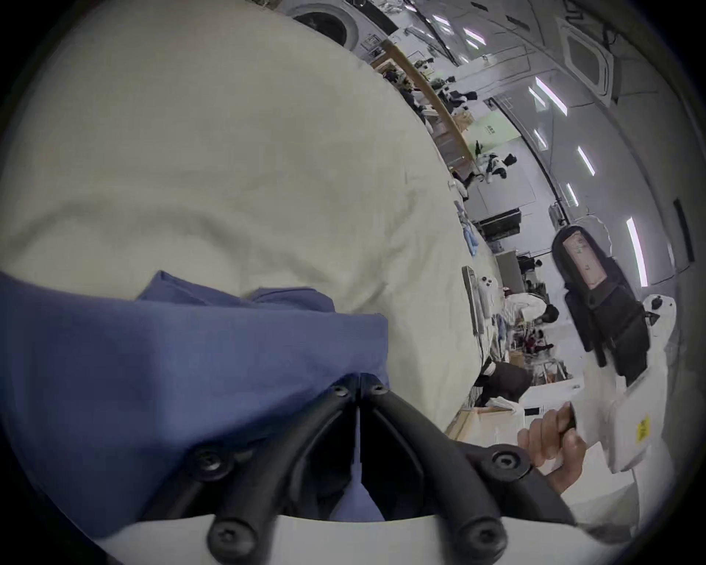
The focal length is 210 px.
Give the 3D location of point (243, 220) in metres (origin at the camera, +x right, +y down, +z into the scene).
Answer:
(-0.063, -0.036, 0.107)

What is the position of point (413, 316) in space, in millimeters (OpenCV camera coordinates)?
(65, 36, 218)

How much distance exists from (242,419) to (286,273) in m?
0.086

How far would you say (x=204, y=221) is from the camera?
0.089 m

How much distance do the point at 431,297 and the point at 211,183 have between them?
0.264m

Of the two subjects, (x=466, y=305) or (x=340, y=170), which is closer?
(x=340, y=170)

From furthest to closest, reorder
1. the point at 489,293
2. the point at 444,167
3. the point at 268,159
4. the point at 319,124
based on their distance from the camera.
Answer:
the point at 444,167 > the point at 489,293 > the point at 319,124 > the point at 268,159

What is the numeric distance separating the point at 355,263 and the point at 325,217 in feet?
0.146

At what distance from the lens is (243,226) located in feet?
0.349

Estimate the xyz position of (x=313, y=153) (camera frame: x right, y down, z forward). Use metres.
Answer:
(-0.036, -0.116, 0.163)

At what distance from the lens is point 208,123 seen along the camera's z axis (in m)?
0.092

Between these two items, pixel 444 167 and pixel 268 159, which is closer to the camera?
pixel 268 159

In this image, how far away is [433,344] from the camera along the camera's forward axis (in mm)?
241

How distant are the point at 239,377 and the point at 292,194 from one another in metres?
0.121

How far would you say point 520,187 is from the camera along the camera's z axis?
3271 millimetres

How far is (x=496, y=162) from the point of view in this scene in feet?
8.884

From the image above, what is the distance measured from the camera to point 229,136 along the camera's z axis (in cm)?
10.4

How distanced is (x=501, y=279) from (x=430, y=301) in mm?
3296

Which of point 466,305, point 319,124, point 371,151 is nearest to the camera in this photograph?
point 319,124

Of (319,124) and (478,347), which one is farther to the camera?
(478,347)

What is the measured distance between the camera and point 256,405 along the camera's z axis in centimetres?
8.1

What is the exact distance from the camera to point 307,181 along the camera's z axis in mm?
150

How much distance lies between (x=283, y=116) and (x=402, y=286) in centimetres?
20.7
